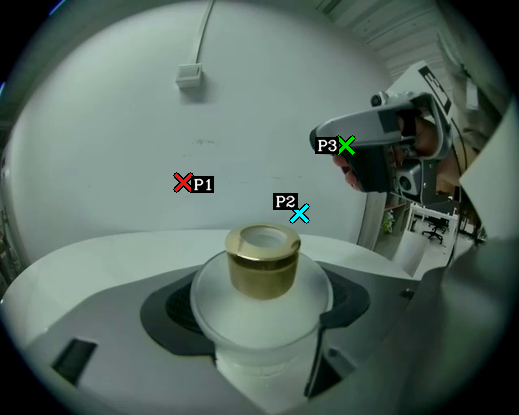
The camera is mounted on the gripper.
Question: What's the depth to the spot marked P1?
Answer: Approximately 394 mm

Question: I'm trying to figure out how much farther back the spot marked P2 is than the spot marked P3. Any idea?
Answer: Approximately 456 mm

